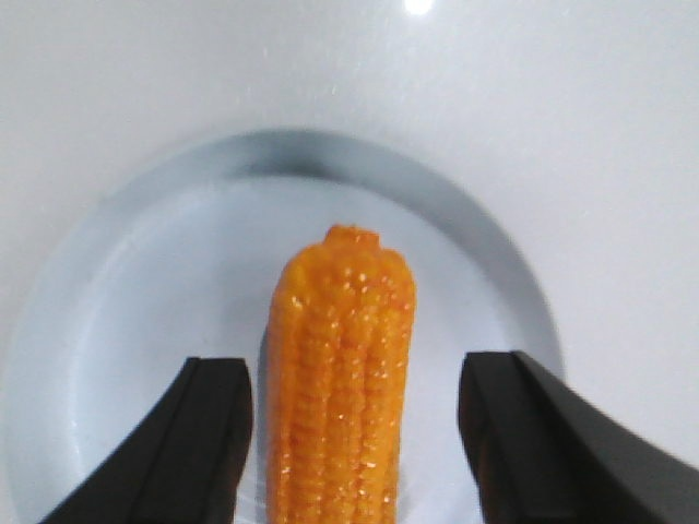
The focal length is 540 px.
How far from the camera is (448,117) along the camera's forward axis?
19.6 centimetres

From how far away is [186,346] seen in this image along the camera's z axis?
0.612ft

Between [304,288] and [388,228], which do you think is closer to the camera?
[304,288]

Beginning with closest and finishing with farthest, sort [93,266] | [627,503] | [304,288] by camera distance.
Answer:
[627,503]
[304,288]
[93,266]

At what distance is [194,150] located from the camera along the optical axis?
188 mm

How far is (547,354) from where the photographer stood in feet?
0.645

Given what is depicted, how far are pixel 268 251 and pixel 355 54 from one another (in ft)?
0.254

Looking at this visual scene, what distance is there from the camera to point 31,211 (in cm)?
18.4

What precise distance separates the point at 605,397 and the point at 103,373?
17.9 cm

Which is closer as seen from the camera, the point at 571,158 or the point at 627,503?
the point at 627,503

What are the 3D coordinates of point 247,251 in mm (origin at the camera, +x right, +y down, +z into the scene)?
(-35, 1, 188)

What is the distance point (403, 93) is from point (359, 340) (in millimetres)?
97

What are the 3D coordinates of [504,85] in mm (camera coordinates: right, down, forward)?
(58, -60, 199)

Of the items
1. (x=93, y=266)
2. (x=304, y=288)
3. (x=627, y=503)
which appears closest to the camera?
(x=627, y=503)

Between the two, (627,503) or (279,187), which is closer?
(627,503)

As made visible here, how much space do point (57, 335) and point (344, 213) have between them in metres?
0.105

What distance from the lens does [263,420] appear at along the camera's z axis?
186mm

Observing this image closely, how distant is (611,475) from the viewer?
0.070 m

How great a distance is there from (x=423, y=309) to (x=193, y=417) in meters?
0.118

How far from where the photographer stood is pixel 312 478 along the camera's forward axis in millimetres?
147

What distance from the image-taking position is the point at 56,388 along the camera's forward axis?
181 mm

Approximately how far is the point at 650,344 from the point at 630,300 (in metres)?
0.018

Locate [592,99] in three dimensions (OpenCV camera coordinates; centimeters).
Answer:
(9.2, -5.6, 20.2)
